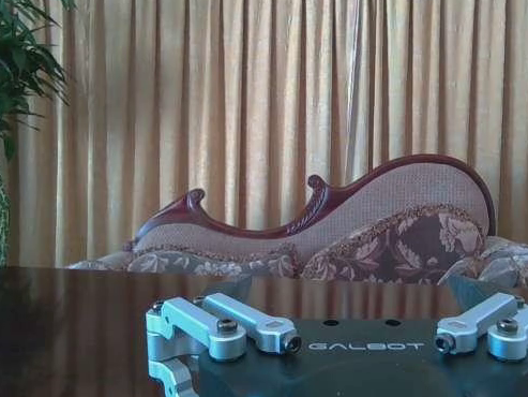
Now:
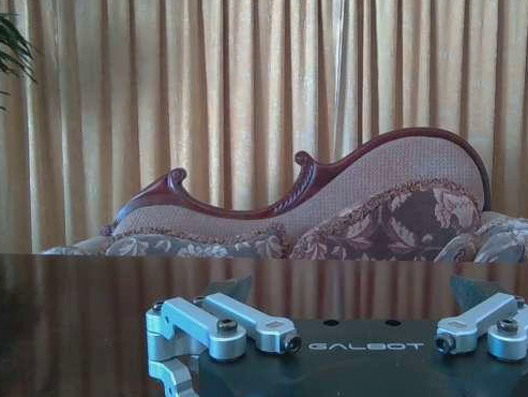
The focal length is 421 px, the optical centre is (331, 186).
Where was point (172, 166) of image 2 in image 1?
[191, 186]
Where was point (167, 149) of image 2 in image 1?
[186, 170]
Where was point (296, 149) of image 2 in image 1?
[309, 172]
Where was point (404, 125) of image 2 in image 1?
[413, 151]
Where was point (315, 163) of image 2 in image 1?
[327, 187]
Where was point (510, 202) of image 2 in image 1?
[516, 227]
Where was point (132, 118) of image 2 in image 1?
[154, 140]
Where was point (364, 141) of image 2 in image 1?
[374, 166]
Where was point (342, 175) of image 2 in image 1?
[352, 198]
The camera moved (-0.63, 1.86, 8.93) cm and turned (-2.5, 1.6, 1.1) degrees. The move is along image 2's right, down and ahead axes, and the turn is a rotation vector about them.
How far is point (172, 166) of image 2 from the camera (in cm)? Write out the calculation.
Match in image 1: (191, 186)
Lens distortion: small
Without the rotation = (191, 186) rotated by (2.5, -1.6, -1.1) degrees = (178, 170)
Disparity in x = 178 - 172 = 6 px, too small to triangulate
Depth ≈ 240.5 cm
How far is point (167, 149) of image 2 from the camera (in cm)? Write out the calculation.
Match in image 1: (186, 170)
Lens distortion: small
Without the rotation = (186, 170) rotated by (2.5, -1.6, -1.1) degrees = (172, 154)
Disparity in x = 172 - 167 = 5 px, too small to triangulate
Depth ≈ 241.8 cm
